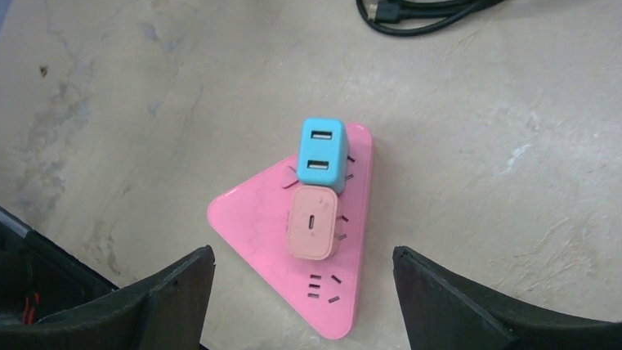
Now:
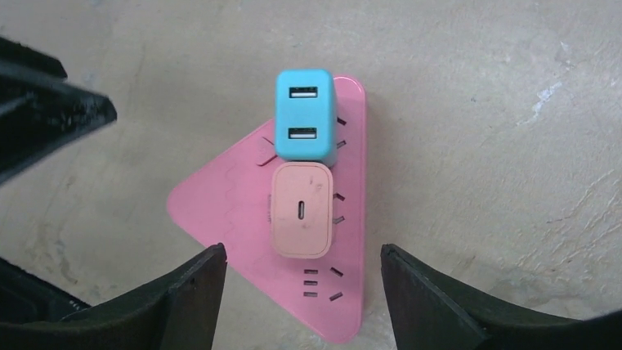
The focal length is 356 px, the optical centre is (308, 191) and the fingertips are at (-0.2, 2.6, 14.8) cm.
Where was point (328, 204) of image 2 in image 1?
[333, 219]
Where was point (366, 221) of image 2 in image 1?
[365, 241]
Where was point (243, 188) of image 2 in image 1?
[268, 204]
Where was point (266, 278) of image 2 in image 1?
[279, 279]
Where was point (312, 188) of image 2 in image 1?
[321, 206]
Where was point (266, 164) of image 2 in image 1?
[288, 187]
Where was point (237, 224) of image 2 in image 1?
[260, 232]
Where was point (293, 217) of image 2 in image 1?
[305, 226]
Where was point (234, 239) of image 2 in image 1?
[257, 244]
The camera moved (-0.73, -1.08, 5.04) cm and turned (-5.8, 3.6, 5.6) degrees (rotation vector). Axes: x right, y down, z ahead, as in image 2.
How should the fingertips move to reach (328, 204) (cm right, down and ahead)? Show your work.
Same point in image 1: (333, 219)
Lens distortion: small
With the camera's turn undone = (333, 219) rotated by (5.8, -3.6, -5.6) degrees = (311, 181)
Shift in y = 181 - 204 = -23 px
Pixels from centre = 181 - 191 = -10 px
Depth = (focal length * move down - pixels from centre * move ahead) / shift = (356 * (-1.08) - (-10) * 5.04) / (-23) = (-384.48 - (-50.4)) / (-23) = -334.08 / (-23) = 14.5 cm
Right of the camera = (x - centre x) * depth / focal length = (328 - 308) * 14.5 / 356 = 0.8 cm
Down from the camera = (y - centre y) * depth / focal length = (204 - 191) * 14.5 / 356 = 0.5 cm
Offset = (right, down, depth) - fingertips = (0.8, 0.5, 14.5) - (-0.2, 2.6, 14.8) = (1.0, -2.1, -0.3) cm
Between the fingers? maybe
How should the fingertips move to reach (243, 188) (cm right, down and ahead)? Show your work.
Same point in image 1: (268, 204)
Lens distortion: small
With the camera's turn undone = (268, 204) rotated by (5.8, -3.6, -5.6) degrees = (245, 173)
Shift in y = 173 - 188 = -15 px
Pixels from centre = 173 - 191 = -18 px
Depth = (focal length * move down - pixels from centre * move ahead) / shift = (356 * (-1.08) - (-18) * 5.04) / (-15) = (-384.48 - (-90.72)) / (-15) = -293.76 / (-15) = 19.6 cm
Right of the camera = (x - centre x) * depth / focal length = (243 - 308) * 19.6 / 356 = -3.6 cm
Down from the camera = (y - centre y) * depth / focal length = (188 - 191) * 19.6 / 356 = -0.2 cm
Offset = (right, down, depth) - fingertips = (-3.6, -0.2, 19.6) - (-0.2, 2.6, 14.8) = (-3.4, -2.8, 4.8) cm
Between the fingers? no
